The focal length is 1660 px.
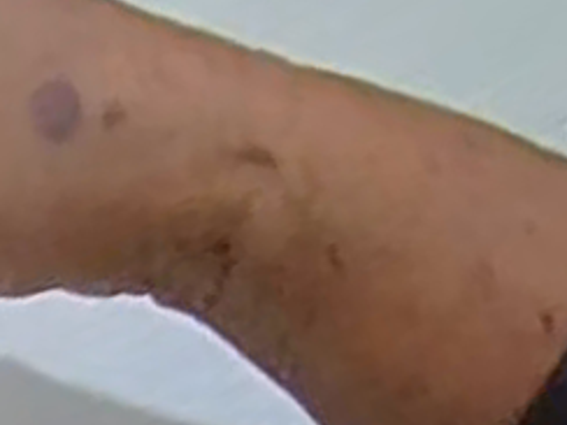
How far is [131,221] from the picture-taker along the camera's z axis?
25.3cm

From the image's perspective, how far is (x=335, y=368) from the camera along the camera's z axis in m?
0.275

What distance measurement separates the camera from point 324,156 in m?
0.260

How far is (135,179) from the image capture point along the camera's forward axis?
250mm

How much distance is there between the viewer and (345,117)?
26.7 centimetres

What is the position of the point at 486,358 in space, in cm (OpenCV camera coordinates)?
(3.0, 2.2, 26.3)

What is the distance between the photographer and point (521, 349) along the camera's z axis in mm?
263

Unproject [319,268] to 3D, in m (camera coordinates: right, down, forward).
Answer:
(0.005, 0.008, 0.259)

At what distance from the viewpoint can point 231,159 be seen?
0.835ft

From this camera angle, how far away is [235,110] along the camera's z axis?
25.8 centimetres

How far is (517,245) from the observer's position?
263mm

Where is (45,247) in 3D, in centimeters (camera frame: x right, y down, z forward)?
(-3.6, 0.5, 25.2)
